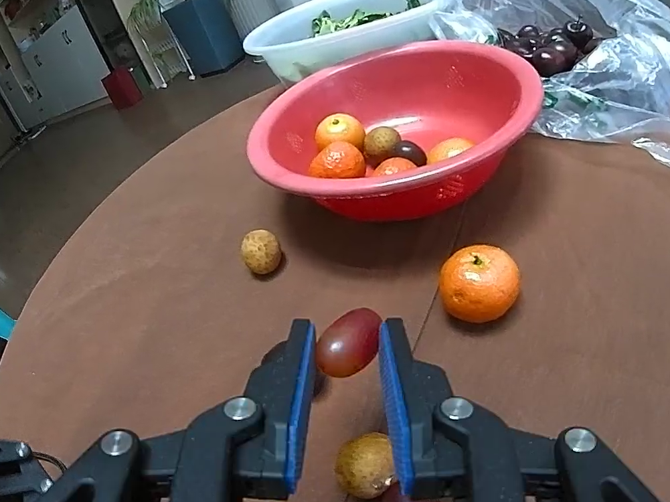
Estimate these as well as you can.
Operator: What gripper opening do I need for the small dark-red grape located at column 348, row 343?
Robot: The small dark-red grape located at column 348, row 343: about 1.8 cm.
Operator: Roughly how long would you say the small dark-red grape located at column 348, row 343 is?
Robot: I'd guess 2.6 cm.
Operator: Depth estimate for the small dark-red grape located at column 348, row 343, please.
Robot: Somewhere near 12.4 cm.
